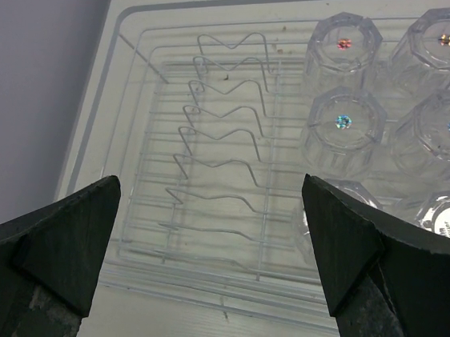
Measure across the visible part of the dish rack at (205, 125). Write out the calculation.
Real span ≈ 40.0 cm
Opposite edges: (189, 24), (205, 306)
Span in pixels = √((205 - 189)² + (306 - 24)²) = 282 px
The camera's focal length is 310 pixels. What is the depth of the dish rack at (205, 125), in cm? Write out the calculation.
Distance = focal length × real span / span in pixels = 310 × 40.0 / 282 = 44.0 cm
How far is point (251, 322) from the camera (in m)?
0.333
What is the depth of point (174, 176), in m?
0.411
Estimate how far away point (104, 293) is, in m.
0.382
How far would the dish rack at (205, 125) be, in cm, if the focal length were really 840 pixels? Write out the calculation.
Distance = focal length × real span / span in pixels = 840 × 40.0 / 282 = 119.1 cm
